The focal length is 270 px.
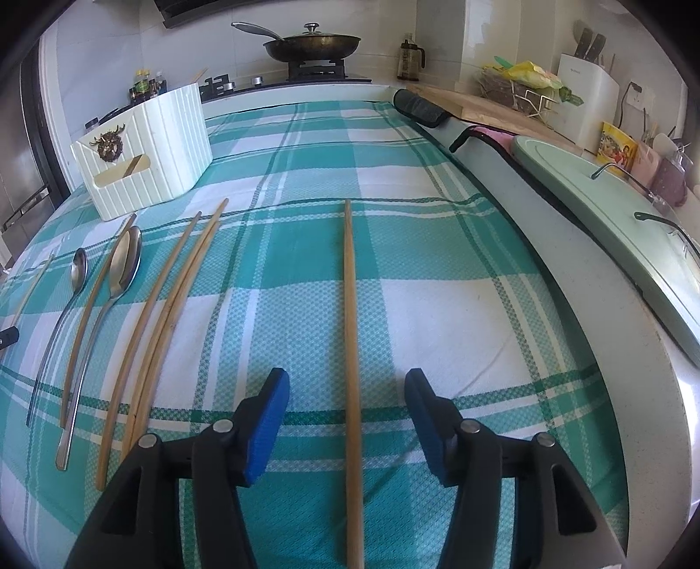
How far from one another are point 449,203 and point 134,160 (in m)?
0.325

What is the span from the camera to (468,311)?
14.4 centimetres

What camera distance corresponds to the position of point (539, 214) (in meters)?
0.144

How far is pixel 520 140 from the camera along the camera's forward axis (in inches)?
6.48

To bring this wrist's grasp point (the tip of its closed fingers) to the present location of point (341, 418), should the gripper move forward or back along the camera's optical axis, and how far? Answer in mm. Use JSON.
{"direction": "back", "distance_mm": 18}

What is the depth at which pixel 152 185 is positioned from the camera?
8.65 inches

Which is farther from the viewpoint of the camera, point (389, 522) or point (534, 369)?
point (534, 369)

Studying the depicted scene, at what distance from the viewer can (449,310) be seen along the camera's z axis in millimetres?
146

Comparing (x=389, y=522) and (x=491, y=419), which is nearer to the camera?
(x=389, y=522)

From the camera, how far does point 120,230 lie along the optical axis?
0.694 feet

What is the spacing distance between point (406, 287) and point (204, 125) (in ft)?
1.091

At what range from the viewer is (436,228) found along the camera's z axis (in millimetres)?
192

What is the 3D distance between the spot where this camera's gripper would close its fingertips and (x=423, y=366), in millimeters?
38

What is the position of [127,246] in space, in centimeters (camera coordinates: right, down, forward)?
(-17.5, -4.5, 16.0)

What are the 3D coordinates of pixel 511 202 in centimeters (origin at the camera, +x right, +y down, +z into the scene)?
(13.7, -8.2, 18.0)

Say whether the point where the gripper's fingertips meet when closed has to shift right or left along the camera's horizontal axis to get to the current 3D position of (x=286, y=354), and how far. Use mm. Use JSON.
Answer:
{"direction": "left", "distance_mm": 30}

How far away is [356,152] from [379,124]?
16.6 cm

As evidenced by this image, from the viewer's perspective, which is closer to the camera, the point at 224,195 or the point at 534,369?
the point at 534,369

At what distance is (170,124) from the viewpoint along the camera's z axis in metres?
0.185

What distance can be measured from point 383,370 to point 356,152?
275mm

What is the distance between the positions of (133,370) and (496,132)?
14.15 inches

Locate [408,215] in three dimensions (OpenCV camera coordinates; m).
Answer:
(0.050, -0.070, 0.203)

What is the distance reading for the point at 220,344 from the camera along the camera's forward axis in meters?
0.133

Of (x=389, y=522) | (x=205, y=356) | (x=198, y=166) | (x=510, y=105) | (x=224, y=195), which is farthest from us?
(x=510, y=105)

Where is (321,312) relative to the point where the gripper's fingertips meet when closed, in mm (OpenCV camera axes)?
(-14, -31, 16)

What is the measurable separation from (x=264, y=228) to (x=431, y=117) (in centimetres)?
27.9

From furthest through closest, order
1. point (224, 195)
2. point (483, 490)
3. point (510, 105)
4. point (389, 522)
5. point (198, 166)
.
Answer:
point (510, 105), point (198, 166), point (224, 195), point (389, 522), point (483, 490)
